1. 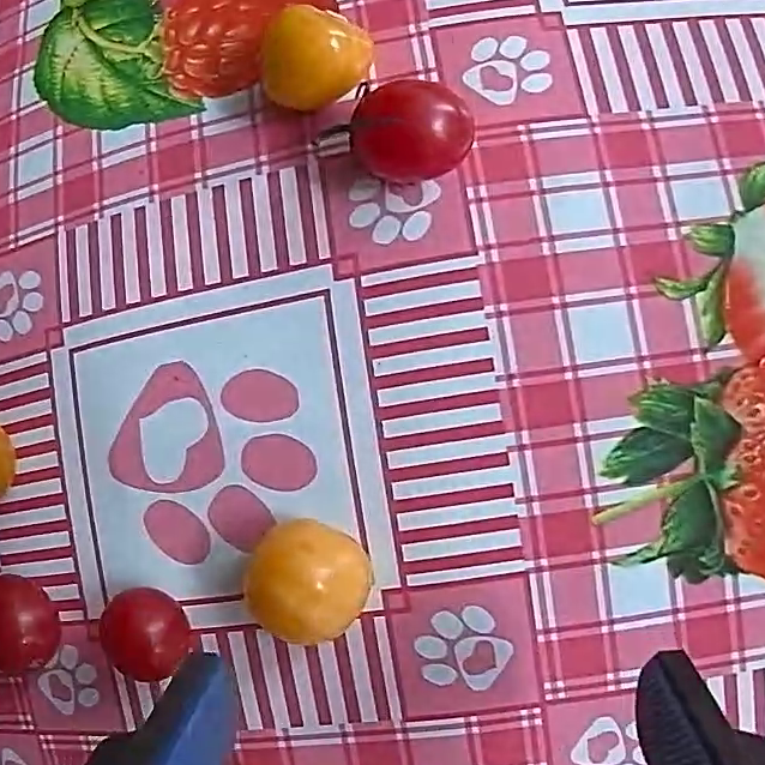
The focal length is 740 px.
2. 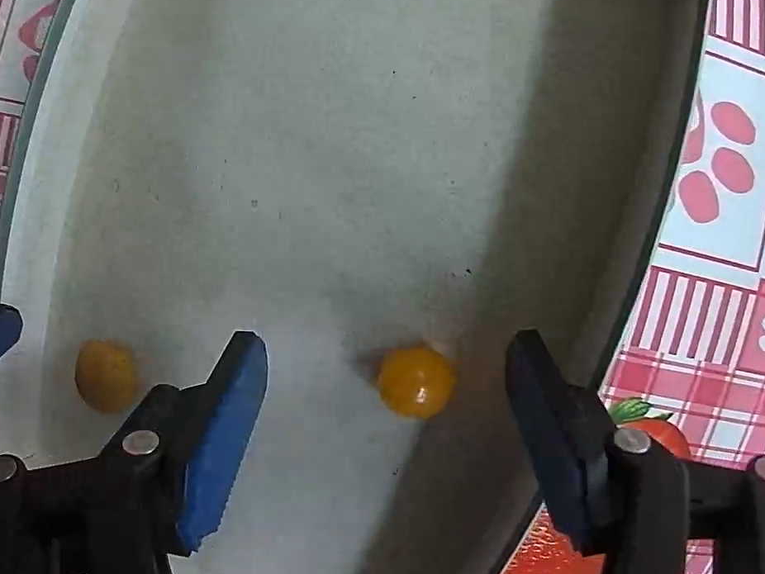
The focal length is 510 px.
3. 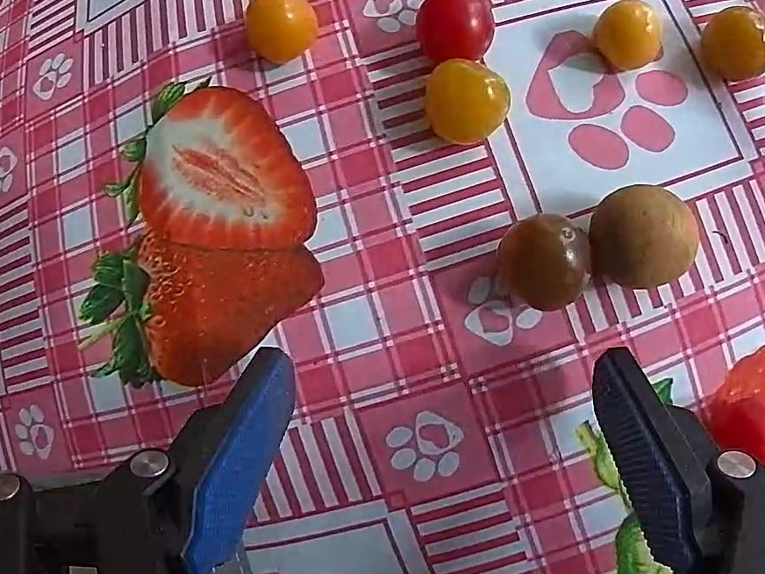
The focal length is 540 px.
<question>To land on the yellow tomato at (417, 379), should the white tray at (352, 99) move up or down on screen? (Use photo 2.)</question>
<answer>Down.</answer>
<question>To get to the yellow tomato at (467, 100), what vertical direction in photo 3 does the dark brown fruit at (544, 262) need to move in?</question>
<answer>Up.</answer>
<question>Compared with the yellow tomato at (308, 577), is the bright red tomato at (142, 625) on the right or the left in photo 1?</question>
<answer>Left.</answer>
